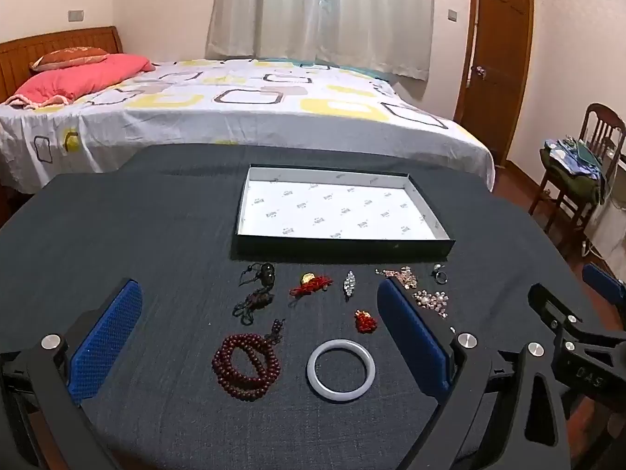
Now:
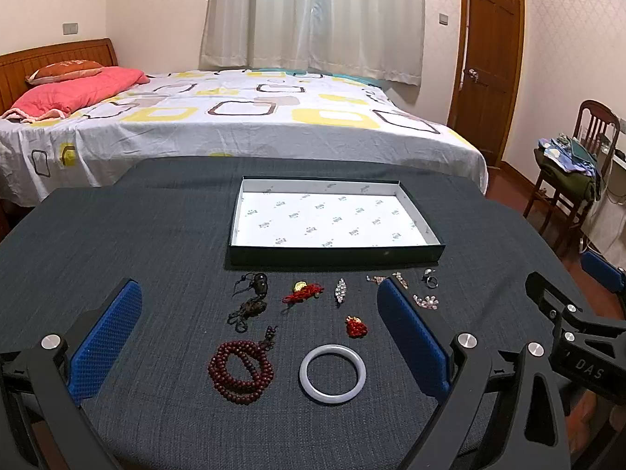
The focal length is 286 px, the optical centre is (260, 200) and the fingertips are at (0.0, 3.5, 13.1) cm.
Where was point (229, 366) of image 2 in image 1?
[234, 361]
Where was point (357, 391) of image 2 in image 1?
[366, 388]
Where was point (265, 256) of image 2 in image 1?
[272, 246]
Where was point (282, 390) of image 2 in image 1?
[289, 386]
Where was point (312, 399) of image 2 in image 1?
[319, 396]
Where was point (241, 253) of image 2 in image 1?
[248, 242]
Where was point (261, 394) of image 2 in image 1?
[267, 390]
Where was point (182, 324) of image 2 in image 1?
[187, 314]
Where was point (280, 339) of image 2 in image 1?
[287, 332]
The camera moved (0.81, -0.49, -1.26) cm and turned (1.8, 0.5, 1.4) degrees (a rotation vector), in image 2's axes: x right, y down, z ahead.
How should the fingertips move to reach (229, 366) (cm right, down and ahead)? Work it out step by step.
In image 1: (234, 361)
Lens distortion: too large to triangulate
Depth ≈ 25.9 cm
Right of the camera ≈ -3.2 cm
Down from the camera ≈ 17.2 cm
From the fingertips = (right, down, depth) - fingertips = (-3.2, 17.2, 25.9) - (0.0, 3.5, 13.1) = (-3.2, 13.7, 12.8) cm
Between the fingers? no
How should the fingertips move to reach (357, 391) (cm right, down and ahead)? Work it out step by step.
In image 1: (366, 388)
Lens distortion: too large to triangulate
Depth ≈ 22.2 cm
Right of the camera ≈ 9.5 cm
Down from the camera ≈ 18.7 cm
From the fingertips = (right, down, depth) - fingertips = (9.5, 18.7, 22.2) - (0.0, 3.5, 13.1) = (9.5, 15.2, 9.1) cm
Between the fingers? no
